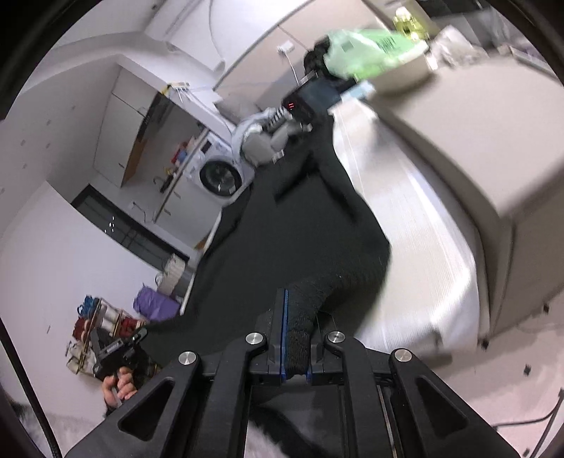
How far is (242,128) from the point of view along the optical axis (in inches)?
72.93

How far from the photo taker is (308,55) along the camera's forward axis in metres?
1.754

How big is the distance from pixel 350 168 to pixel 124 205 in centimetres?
411.2

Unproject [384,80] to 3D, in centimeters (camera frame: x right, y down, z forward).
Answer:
(13.5, -23.0, 22.4)

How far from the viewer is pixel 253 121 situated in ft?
6.099

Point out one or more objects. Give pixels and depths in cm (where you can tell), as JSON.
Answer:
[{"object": "beige cabinet", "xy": [476, 148]}, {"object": "cloth", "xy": [423, 253], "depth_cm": 15.8}, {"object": "green bag", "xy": [366, 53]}, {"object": "garment", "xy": [299, 239]}]

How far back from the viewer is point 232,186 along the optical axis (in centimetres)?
248.9

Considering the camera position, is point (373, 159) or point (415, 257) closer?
point (415, 257)

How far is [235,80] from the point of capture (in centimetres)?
219.3

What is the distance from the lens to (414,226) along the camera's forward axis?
0.179 meters

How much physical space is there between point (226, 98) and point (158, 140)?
4.684ft

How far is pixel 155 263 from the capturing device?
10.404ft

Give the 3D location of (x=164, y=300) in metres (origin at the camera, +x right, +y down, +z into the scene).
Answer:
(-1.113, 0.528, 1.649)

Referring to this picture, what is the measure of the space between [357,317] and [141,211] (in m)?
4.124

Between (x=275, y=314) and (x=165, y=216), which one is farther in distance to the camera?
(x=165, y=216)

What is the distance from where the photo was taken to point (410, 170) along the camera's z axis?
0.217 meters

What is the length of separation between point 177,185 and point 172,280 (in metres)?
1.545

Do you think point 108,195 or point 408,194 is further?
point 108,195
